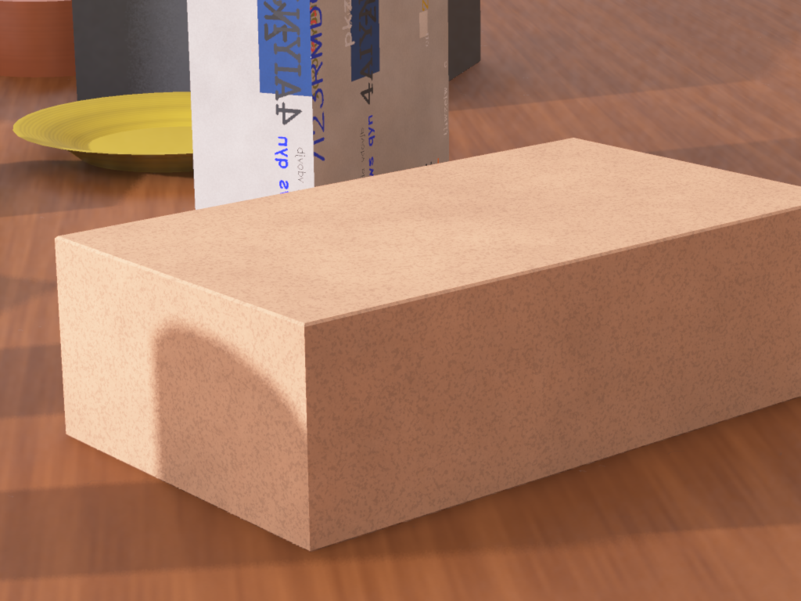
Depth reading at the box at (x=429, y=331), in cm?
Answer:
64.3
How far away does the point at (x=182, y=114) sit from the point where this was shot, in cm?
Answer:
122.2
Who is nearer to the camera, the point at (x=339, y=202) or the point at (x=693, y=5)?
Answer:
point at (x=339, y=202)
What distance separates the point at (x=716, y=203) from the camera, in cm?
Answer:
74.5
The point at (x=507, y=275) is less than 40 cm from camera, true? Yes or no?
Answer:
No.
Quick one: depth of the point at (x=188, y=241), in cm?
Answer:
70.4
How far is the box at (x=429, y=331) from the point at (x=693, y=5), in cm?
Answer:
105.6
